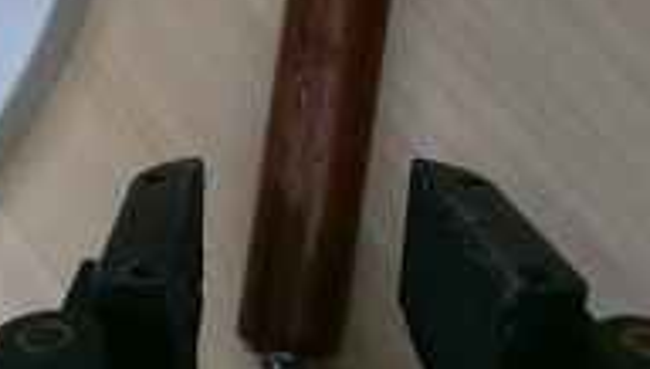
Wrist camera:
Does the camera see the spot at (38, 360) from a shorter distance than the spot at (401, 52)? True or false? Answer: True.
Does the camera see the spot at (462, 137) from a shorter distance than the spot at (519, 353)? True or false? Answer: False.
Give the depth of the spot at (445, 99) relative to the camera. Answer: Approximately 5.4in.
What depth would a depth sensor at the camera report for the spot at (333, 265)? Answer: Approximately 4.8in.
